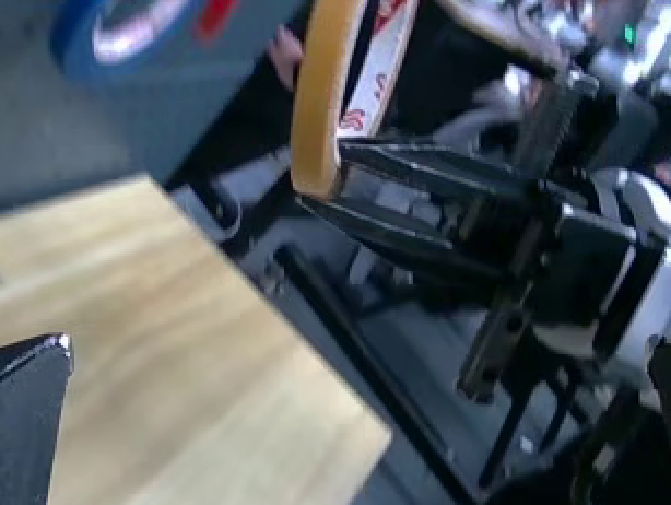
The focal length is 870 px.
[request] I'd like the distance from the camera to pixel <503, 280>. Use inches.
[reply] 11.8 in
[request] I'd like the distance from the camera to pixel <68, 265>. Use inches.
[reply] 20.9 in
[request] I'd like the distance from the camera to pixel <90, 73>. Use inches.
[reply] 15.2 in
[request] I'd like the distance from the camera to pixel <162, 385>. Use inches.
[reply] 20.1 in
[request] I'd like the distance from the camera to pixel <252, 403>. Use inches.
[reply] 22.0 in
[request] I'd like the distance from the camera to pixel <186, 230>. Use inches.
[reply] 26.2 in
